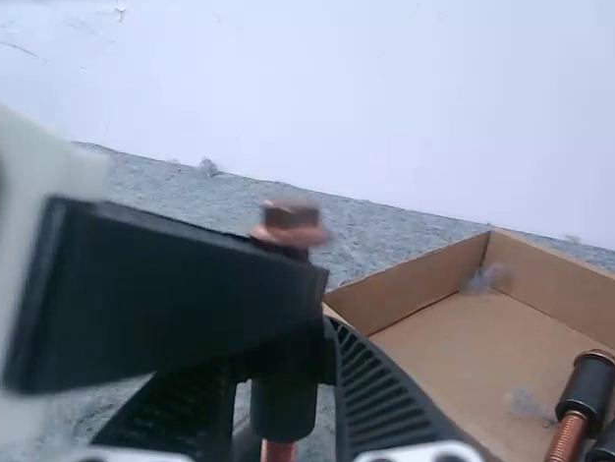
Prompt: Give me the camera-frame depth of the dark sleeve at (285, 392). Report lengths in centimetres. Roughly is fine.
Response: 12 centimetres

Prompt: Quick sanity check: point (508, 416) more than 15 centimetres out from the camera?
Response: Yes

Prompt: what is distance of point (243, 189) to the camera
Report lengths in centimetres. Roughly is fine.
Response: 54 centimetres

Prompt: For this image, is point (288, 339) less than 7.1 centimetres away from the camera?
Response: No

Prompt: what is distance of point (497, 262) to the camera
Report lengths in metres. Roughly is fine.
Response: 0.32 metres

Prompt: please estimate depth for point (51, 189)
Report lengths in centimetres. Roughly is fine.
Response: 6 centimetres

